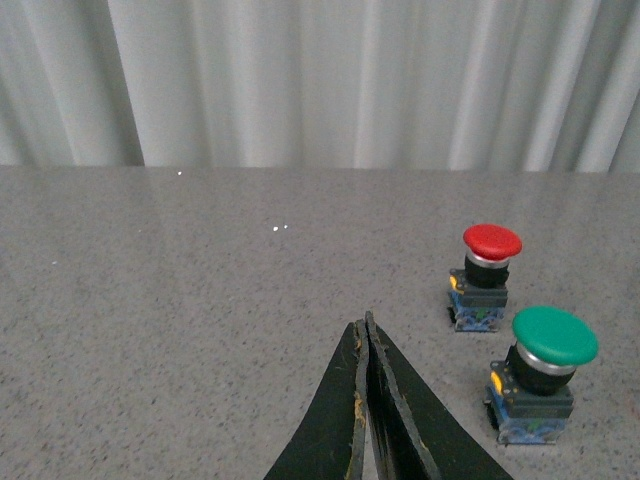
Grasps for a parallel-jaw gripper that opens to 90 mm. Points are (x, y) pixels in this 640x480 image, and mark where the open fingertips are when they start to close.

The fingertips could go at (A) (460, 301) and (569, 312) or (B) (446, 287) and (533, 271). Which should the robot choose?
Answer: B

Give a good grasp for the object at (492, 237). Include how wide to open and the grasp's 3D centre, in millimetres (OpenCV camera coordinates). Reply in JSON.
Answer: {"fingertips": [[442, 270], [522, 273]], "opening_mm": 57, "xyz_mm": [117, 19, 287]}

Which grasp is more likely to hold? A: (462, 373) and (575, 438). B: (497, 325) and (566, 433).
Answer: B

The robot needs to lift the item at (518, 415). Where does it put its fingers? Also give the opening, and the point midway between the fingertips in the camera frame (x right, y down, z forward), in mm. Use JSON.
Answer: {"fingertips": [[480, 346], [604, 402]], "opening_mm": 60, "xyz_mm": [114, 66, 207]}

